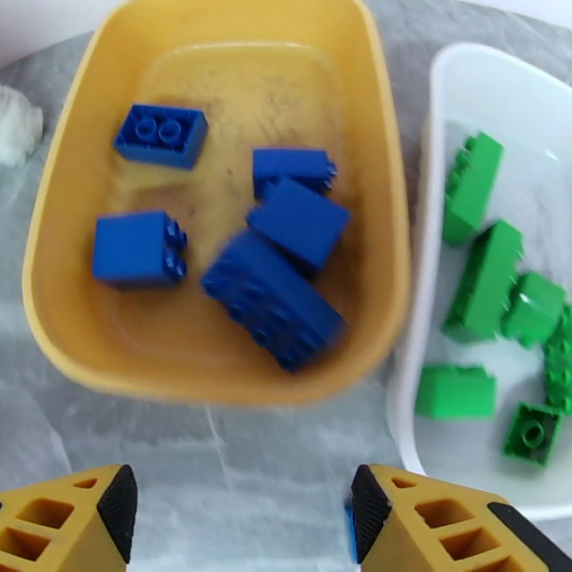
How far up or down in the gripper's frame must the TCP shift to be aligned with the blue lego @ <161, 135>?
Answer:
It's 2.6 inches up in the gripper's frame.
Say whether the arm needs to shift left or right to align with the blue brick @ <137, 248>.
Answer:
I'm going with left.
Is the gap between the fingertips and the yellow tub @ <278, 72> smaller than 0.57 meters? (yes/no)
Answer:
yes
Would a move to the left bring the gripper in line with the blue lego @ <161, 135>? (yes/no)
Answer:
yes
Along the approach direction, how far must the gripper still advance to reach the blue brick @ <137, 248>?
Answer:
About 4.6 inches along the axis.
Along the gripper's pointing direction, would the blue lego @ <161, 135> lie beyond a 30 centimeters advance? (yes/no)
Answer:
no
